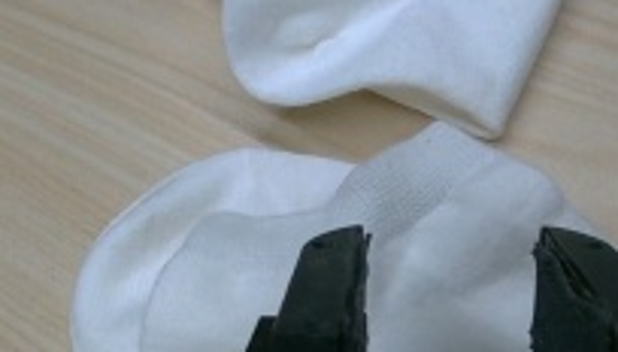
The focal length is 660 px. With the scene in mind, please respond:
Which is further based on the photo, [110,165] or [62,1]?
[62,1]

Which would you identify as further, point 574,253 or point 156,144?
point 156,144

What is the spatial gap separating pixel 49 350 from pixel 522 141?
0.118 meters

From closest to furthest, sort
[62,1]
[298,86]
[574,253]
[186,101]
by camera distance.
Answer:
1. [574,253]
2. [298,86]
3. [186,101]
4. [62,1]

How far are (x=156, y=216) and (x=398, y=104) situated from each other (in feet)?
0.214

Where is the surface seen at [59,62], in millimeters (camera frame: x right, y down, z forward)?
(-70, -32, 202)

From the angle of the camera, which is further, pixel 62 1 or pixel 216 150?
pixel 62 1

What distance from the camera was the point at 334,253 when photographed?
0.284 feet

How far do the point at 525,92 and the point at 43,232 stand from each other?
0.124 meters

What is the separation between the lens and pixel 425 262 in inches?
3.96

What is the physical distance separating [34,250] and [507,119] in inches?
4.60

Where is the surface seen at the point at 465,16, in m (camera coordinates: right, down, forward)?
(0.039, -0.039, 0.164)

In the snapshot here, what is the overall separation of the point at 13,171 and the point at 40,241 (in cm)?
2.5

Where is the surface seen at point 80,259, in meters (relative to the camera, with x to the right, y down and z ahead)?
(-0.053, 0.020, 0.161)

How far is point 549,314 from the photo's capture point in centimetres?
8.1

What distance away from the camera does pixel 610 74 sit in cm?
16.2

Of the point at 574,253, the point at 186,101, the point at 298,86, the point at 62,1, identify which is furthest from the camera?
the point at 62,1

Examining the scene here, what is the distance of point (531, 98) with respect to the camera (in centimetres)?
16.2

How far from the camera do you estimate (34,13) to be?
0.710 ft

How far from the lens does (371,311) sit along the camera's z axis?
101 millimetres

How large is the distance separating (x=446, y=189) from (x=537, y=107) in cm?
6.8

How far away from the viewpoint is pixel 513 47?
15.8cm

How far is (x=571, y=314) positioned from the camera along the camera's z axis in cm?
7.5
